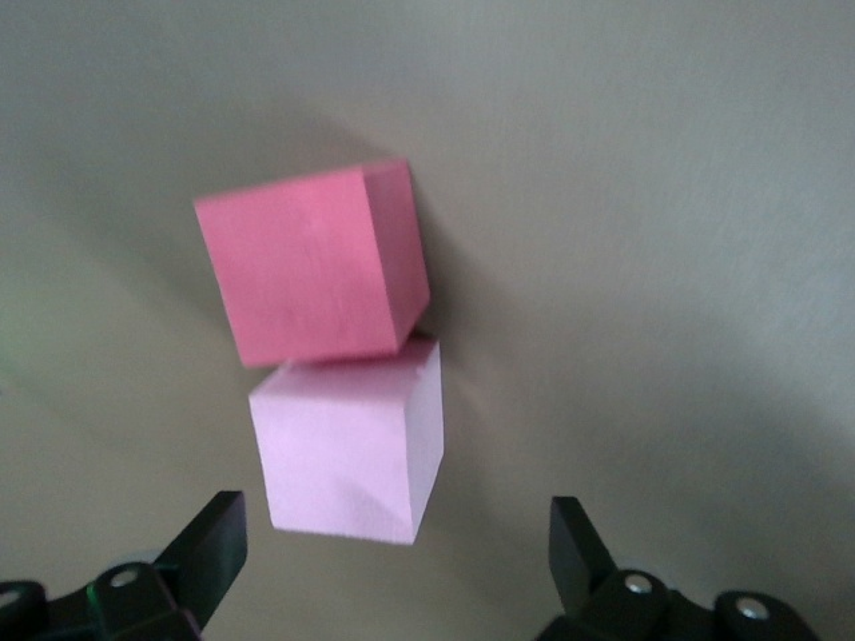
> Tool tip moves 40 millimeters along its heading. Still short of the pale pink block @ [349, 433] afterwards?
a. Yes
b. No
b. No
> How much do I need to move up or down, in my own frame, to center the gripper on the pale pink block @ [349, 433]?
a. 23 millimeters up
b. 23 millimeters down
a. 23 millimeters up
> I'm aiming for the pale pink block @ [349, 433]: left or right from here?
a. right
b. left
b. left
